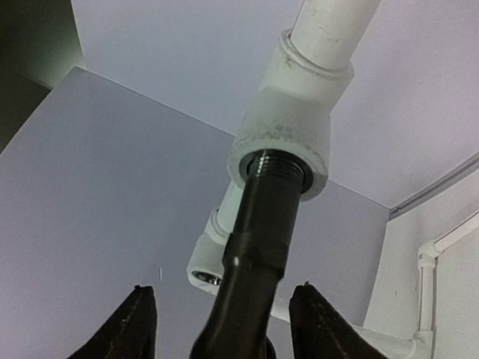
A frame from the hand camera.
Query: If the screen darkens row by row starting at the bottom, which of the tee fitting @ [285, 129] or the black faucet @ [259, 229] goes dark first? Format: JSON
Result: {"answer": "the black faucet"}
Query: Viewed upside down, would the tee fitting @ [285, 129] look lower in the photo than the black faucet @ [259, 229]? Format: JSON
Result: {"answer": "yes"}
